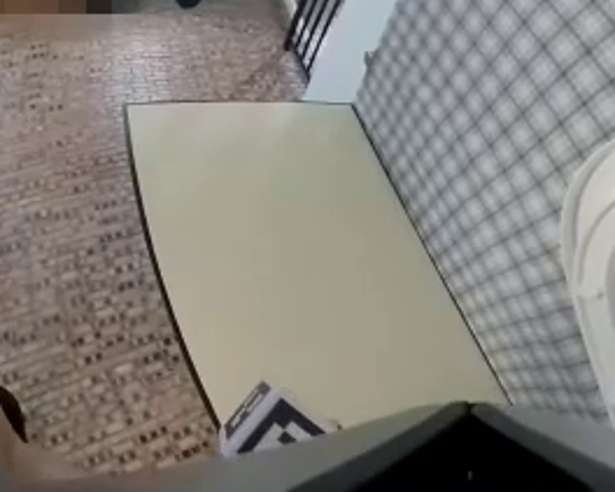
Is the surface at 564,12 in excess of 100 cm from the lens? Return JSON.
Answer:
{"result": false}
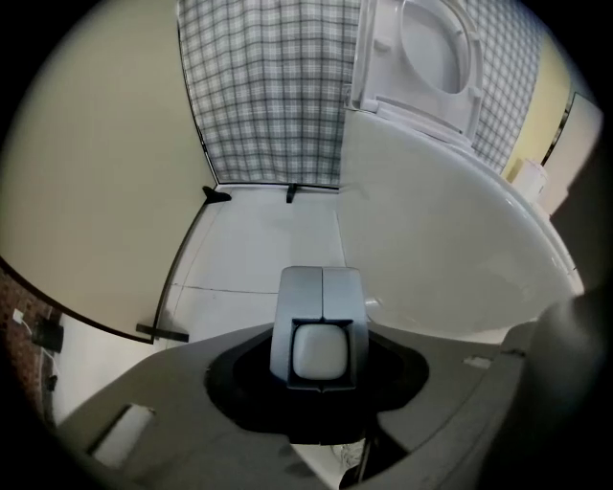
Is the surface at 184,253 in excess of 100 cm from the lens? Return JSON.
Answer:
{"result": false}
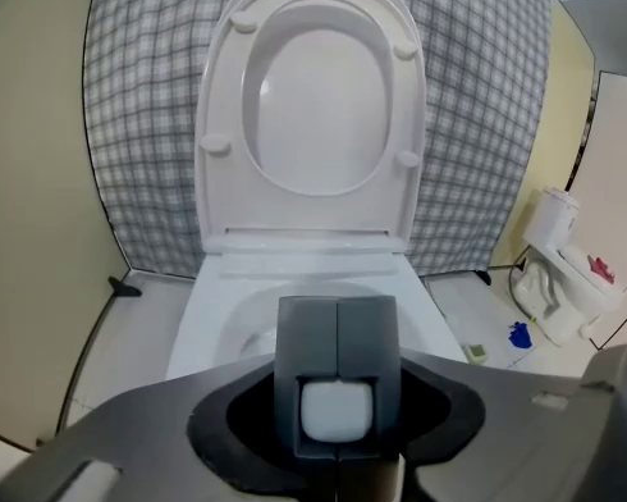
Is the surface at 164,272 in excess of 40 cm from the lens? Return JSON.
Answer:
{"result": true}
